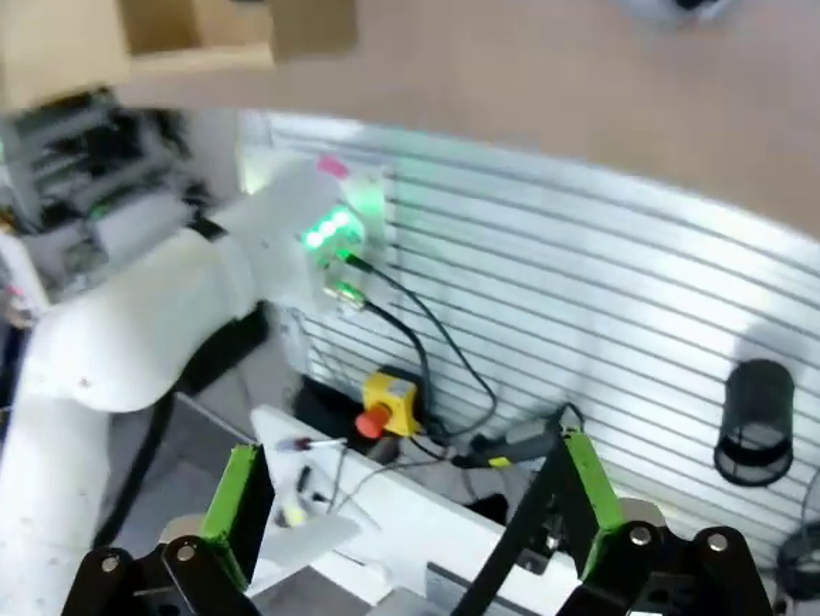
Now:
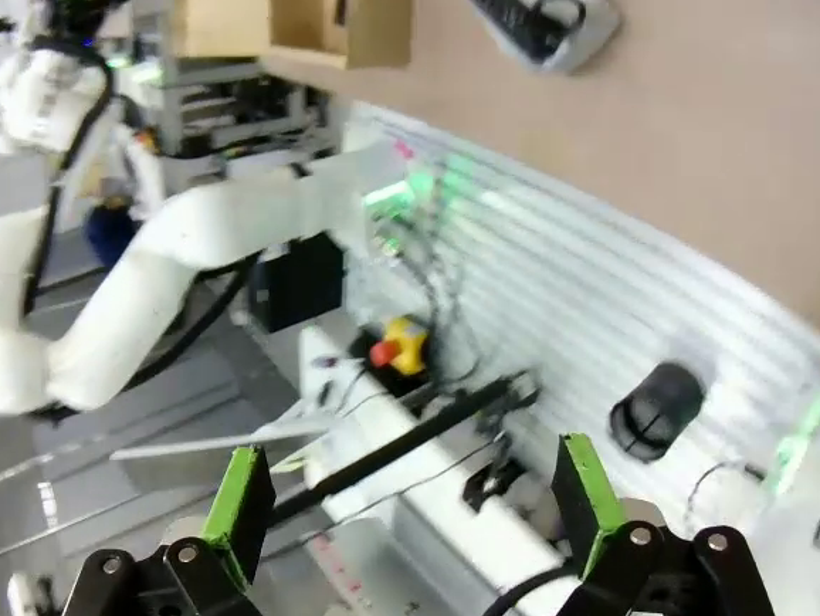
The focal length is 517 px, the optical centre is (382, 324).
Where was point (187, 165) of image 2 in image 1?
[54, 238]
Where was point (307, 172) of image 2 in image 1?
[214, 228]
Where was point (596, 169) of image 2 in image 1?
[714, 160]
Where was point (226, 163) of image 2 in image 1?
[94, 226]
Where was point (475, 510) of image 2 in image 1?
[539, 570]
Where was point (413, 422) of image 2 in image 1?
[433, 494]
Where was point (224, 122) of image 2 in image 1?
[81, 183]
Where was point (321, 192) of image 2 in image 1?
[245, 252]
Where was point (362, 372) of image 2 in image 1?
[345, 451]
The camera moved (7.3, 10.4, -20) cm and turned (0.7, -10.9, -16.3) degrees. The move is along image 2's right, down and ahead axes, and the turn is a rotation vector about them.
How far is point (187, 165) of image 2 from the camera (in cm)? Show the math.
Same point in image 1: (54, 238)
Lens distortion: too large to triangulate
Estimated depth: about 222.2 cm
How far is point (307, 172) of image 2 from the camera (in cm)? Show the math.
Same point in image 1: (214, 228)
Lens distortion: small
Corrected for the turn = (214, 228) rotated by (-0.7, 10.9, 16.3) degrees = (348, 210)
Disparity in x = 348 - 307 = 41 px
Pixels from centre = 348 - 382 = -34 px
Depth = (focal length * move right - pixels from centre * move ahead) / disparity = (517 * 7.3 - (-34) * (-20)) / 41 = (3774.1 - 680) / 41 = 3094.1 / 41 = 75.5 cm
